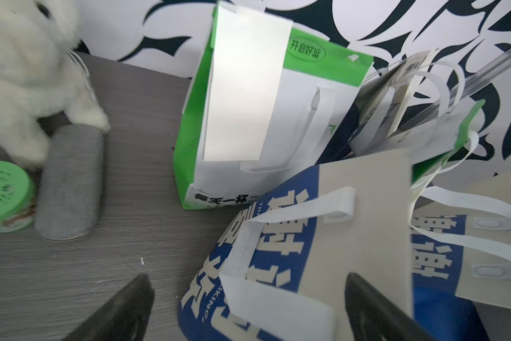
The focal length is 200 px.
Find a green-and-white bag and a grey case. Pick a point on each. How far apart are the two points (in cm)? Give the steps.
Green-and-white bag: pixel (302, 130), depth ≈ 24.0 cm
Grey case: pixel (69, 183), depth ≈ 24.8 cm
Difference in the image plane ≈ 29.3 cm
Depth difference = 24.8 - 24.0 = 0.8 cm
Straight-line distance = sqrt(difference in the image plane^2 + depth difference^2) = sqrt(29.3^2 + 0.8^2) = 29.3 cm
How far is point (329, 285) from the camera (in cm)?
12.4
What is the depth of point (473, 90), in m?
0.637
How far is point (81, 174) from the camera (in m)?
0.259
